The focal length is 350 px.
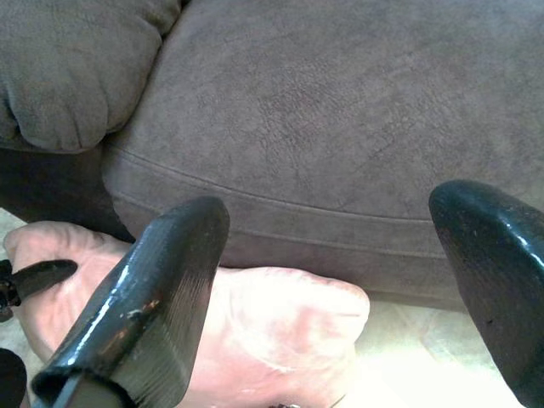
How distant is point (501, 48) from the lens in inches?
10.26

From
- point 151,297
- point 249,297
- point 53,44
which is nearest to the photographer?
point 151,297

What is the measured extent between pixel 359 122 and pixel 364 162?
3.0cm

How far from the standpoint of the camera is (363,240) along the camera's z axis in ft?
0.939

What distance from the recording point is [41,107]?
0.217 metres

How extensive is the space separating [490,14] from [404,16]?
6.6 cm

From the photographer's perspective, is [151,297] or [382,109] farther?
[382,109]

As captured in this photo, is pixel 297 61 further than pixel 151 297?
Yes

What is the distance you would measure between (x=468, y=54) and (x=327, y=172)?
5.55 inches

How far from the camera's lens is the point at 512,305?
0.226 feet

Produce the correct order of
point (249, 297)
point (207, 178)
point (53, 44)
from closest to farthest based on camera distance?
point (53, 44) < point (207, 178) < point (249, 297)

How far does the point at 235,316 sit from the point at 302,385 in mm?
105

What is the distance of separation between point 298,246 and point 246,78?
149 mm

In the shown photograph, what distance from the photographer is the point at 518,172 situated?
24.3 centimetres

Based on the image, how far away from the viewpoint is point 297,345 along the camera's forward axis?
1.051 ft

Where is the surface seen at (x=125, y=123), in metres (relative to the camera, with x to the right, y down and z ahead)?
(-0.122, -0.060, 0.280)

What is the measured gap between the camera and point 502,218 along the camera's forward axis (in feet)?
0.233

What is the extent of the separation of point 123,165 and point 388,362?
1.663 feet

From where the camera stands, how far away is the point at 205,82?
11.20 inches

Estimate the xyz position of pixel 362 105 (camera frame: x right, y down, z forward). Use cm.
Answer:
(6.7, -6.9, 25.8)

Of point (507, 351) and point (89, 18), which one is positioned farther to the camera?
point (89, 18)

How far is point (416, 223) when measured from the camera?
0.266 meters

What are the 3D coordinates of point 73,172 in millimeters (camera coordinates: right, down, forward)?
(-186, -22, 315)
